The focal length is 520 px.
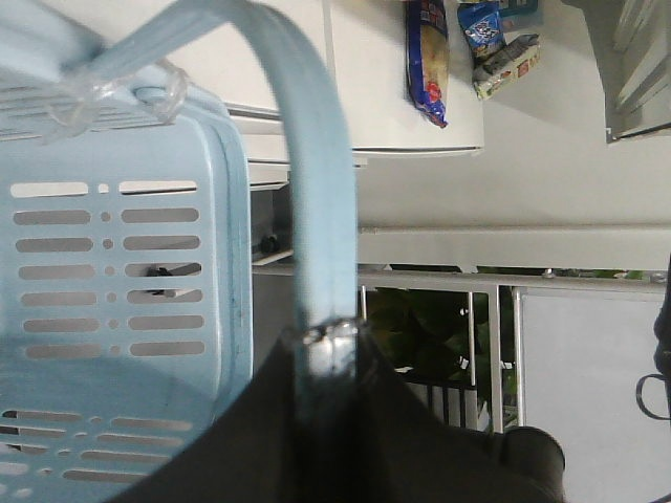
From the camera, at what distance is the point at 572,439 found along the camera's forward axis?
3.841 feet

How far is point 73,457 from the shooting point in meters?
0.28

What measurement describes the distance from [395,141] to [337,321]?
0.65 m

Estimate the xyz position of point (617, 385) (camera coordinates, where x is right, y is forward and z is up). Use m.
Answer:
(0.637, 1.110, -0.337)

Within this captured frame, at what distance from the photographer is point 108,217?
290mm

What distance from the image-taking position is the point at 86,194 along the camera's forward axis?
286 millimetres

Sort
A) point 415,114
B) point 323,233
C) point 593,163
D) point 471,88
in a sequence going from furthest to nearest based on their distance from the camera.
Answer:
point 593,163, point 471,88, point 415,114, point 323,233

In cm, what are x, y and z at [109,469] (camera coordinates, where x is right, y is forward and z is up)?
(-11.4, 28.4, -13.2)

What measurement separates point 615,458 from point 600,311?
365 mm

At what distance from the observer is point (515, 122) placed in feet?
4.45

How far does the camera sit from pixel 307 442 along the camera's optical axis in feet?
0.26

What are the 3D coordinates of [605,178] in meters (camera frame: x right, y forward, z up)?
(0.708, 1.286, 0.122)

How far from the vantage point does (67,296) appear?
11.56 inches

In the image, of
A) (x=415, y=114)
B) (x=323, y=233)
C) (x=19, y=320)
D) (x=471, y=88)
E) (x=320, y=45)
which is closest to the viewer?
(x=323, y=233)

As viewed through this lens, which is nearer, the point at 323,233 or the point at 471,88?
the point at 323,233

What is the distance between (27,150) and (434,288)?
42.22 inches

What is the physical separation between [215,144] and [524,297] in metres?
1.04

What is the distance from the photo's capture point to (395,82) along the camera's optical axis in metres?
0.71

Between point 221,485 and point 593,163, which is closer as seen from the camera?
point 221,485

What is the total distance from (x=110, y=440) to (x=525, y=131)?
1298 millimetres

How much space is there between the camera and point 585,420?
1147 mm

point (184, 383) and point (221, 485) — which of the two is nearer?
point (221, 485)
